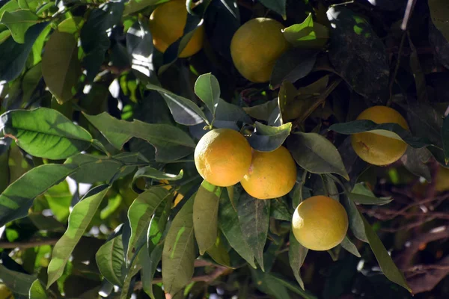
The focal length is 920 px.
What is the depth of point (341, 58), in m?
1.043
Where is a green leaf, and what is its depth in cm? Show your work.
Location: (147, 131)
Edges: (84, 115), (194, 149)
Span in pixels = sqrt((194 - 84)^2 + (149 - 115)^2) = 115 px
Physical span: about 12.7 cm
Depth = focal length * physical span / span in pixels = 920 * 12.7 / 115 = 101.6 cm
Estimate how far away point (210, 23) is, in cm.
115.6
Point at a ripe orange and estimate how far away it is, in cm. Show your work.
Location: (257, 48)
Edges: (246, 78), (269, 19)
Span in pixels = sqrt((269 - 246)^2 + (78 - 19)^2) = 63 px
Physical span: about 7.3 cm
Depth = focal length * physical span / span in pixels = 920 * 7.3 / 63 = 106.6 cm
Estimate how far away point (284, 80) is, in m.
1.024
